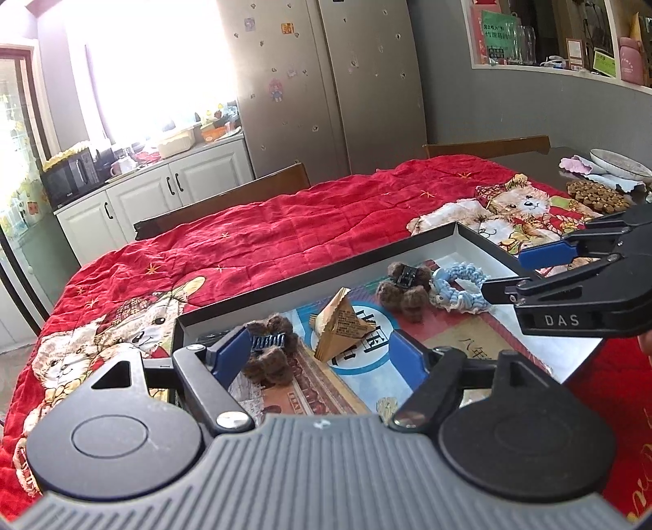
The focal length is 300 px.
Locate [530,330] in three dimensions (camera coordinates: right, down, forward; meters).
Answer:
(0.117, 0.040, 0.138)

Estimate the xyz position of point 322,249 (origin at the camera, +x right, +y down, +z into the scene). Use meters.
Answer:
(0.000, -0.012, 0.394)

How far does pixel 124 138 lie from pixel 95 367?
6.935ft

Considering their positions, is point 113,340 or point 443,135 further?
point 443,135

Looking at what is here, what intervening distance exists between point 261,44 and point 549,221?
1270 mm

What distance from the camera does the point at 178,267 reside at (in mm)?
424

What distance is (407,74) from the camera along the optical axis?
127.6cm

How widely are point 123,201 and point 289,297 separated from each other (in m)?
1.731

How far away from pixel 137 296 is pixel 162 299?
56mm

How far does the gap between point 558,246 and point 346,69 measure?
53.01 inches

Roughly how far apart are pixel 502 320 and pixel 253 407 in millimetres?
223

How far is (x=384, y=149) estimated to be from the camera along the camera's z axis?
1.430 m

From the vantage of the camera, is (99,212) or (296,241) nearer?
(296,241)

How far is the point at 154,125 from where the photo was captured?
5.743 feet

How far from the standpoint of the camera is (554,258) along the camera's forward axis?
0.594 ft

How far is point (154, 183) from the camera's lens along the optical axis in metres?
1.532

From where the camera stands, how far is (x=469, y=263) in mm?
309

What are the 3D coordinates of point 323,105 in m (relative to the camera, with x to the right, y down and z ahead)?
(0.002, -0.703, 1.265)

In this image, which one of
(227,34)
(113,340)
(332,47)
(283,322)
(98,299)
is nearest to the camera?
(283,322)

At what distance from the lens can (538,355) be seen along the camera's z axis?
19.1cm

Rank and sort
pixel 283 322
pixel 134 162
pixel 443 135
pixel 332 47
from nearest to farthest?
pixel 283 322, pixel 332 47, pixel 443 135, pixel 134 162

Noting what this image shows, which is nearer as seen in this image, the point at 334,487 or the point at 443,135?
the point at 334,487

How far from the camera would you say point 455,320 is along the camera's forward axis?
247 mm
